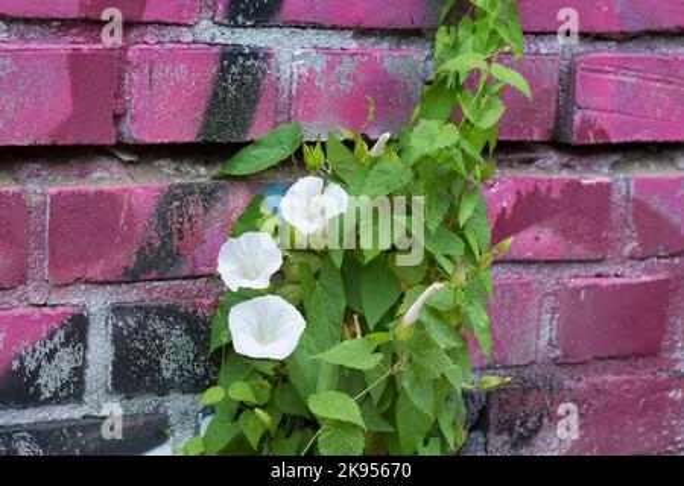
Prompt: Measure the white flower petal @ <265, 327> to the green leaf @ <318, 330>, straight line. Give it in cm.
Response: About 5.0 centimetres

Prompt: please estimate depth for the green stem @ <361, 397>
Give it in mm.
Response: About 1533 millimetres

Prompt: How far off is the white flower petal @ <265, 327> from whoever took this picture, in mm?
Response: About 1506 millimetres

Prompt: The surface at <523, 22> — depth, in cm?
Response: About 161.2 centimetres

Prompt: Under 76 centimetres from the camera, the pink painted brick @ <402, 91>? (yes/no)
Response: No

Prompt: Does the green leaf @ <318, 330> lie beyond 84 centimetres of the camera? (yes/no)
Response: Yes

